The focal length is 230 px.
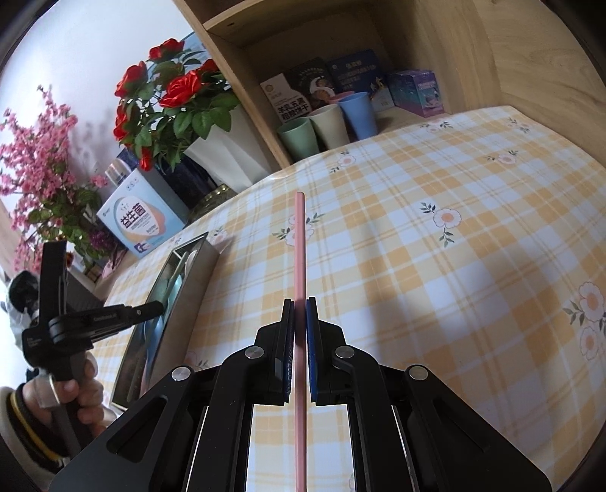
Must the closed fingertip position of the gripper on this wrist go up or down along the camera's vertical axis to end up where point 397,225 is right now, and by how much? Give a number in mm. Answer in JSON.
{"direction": "up", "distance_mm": 63}

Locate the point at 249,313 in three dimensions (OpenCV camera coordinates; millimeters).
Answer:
(-52, 66, 238)

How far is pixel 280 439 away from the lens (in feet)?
0.433

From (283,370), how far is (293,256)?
200 millimetres

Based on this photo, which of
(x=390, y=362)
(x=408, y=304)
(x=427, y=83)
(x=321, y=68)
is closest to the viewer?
(x=390, y=362)

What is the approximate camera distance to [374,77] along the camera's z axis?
0.512 m

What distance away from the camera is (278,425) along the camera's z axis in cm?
14.1

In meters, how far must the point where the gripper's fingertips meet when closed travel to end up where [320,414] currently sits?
0.081

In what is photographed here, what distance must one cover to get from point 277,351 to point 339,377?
0.081 ft

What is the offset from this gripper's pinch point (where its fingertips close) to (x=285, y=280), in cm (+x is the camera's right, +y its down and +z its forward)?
(-1.5, -0.6, 12.0)

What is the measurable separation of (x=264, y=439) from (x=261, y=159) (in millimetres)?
462

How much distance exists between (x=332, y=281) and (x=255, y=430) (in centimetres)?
15.1

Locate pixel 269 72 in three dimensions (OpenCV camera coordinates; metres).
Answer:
(-0.089, -0.540, 0.549)

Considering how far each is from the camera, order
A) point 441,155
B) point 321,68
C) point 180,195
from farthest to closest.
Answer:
1. point 180,195
2. point 321,68
3. point 441,155

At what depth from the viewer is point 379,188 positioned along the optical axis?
0.286 metres

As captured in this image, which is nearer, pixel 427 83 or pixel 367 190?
pixel 367 190

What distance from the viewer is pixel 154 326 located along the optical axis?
262 mm

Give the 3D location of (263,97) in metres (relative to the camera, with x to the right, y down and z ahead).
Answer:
(-0.083, -0.356, 0.453)

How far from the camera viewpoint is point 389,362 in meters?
0.143

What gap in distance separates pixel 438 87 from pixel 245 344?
632 millimetres

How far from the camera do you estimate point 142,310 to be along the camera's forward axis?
0.213 m

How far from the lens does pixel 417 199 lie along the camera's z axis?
0.239 metres

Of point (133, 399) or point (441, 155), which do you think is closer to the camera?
point (133, 399)

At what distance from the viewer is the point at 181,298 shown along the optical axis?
255 mm

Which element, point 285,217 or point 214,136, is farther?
point 214,136

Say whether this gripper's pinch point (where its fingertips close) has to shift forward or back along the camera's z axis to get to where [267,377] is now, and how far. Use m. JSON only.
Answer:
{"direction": "back", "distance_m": 0.059}

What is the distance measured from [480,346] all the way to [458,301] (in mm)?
41
